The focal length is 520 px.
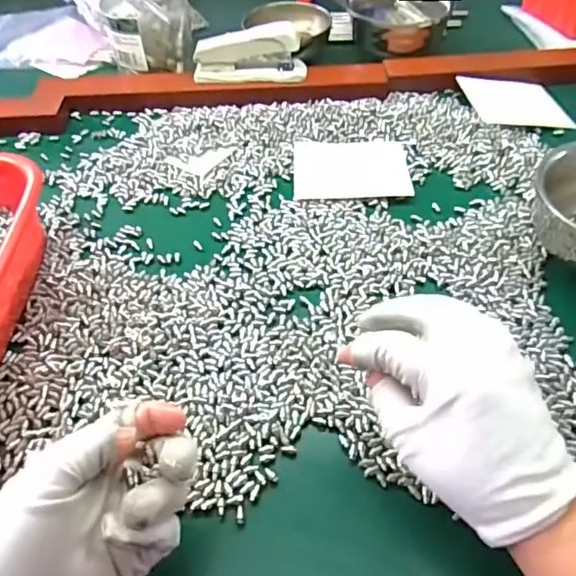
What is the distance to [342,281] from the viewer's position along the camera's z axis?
1.383 ft

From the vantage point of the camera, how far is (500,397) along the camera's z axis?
0.815 feet

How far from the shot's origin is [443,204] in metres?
0.479

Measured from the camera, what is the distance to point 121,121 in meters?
0.593

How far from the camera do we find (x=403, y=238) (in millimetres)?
447

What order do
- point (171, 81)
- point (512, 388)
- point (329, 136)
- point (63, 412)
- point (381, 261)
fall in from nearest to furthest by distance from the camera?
point (512, 388)
point (63, 412)
point (381, 261)
point (329, 136)
point (171, 81)

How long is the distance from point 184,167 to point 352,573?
0.393m

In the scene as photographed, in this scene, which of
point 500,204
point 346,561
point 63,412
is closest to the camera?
point 346,561

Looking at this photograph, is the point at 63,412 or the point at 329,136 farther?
the point at 329,136

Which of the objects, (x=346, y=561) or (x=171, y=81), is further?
(x=171, y=81)

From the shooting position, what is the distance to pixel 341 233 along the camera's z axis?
45.7 cm

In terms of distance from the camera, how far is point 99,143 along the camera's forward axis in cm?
56.7

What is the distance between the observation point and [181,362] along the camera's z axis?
37.5 cm

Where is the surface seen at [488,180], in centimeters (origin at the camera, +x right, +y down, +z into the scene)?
(19.1, -10.2, 49.8)

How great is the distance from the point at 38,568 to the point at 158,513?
5.2 cm

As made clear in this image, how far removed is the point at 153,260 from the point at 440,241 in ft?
0.800

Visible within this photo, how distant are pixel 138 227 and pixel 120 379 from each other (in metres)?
0.163

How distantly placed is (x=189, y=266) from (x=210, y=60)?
278 mm

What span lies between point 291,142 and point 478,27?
14.40 inches

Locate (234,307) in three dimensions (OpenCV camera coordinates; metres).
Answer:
(-0.042, 0.015, 0.408)

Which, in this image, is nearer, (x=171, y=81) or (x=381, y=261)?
(x=381, y=261)

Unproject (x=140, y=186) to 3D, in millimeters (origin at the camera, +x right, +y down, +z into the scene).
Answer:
(-144, -100, 513)

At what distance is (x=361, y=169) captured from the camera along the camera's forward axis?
1.680ft
